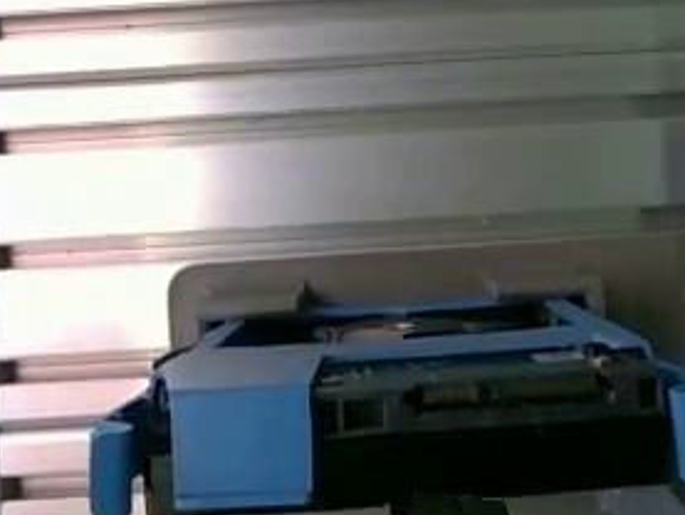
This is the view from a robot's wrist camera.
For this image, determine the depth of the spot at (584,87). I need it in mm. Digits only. 335
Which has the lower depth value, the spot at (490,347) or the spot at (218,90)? spot at (490,347)
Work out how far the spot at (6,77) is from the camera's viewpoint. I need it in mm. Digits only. 344
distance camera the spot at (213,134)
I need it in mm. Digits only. 342
